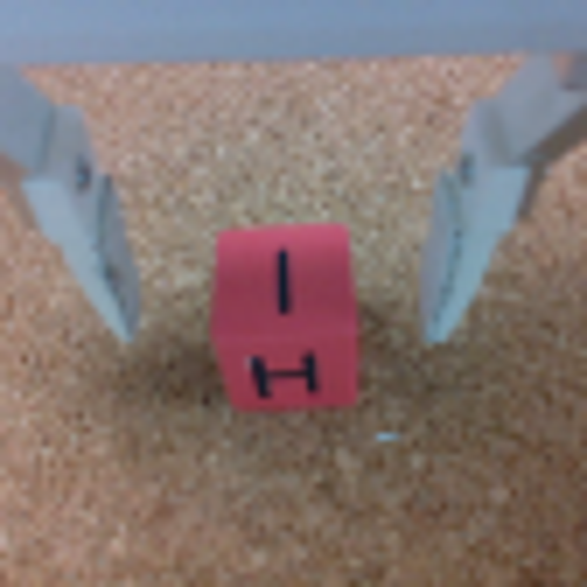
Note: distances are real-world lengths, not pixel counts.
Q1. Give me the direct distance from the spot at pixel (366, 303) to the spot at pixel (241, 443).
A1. Approximately 2.3 inches.

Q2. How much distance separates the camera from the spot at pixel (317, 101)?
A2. The depth is 10.9 inches.

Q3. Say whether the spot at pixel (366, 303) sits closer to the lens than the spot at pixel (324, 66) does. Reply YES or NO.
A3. YES

